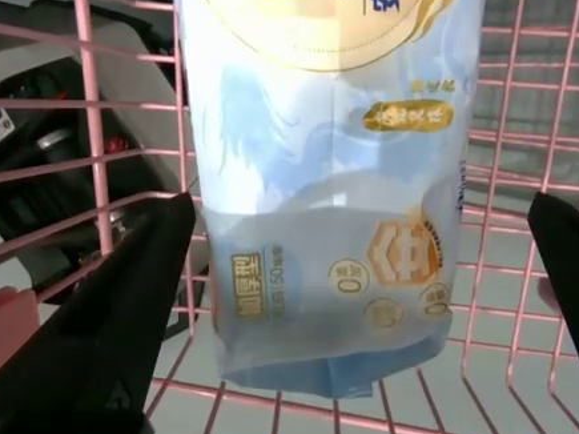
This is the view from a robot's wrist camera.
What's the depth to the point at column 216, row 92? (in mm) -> 103
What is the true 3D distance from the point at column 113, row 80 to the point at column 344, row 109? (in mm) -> 609
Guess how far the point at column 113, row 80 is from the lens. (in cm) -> 62.9
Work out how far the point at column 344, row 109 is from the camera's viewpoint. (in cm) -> 10.0
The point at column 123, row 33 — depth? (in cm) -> 60.1
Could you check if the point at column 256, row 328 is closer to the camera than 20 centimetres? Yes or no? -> Yes
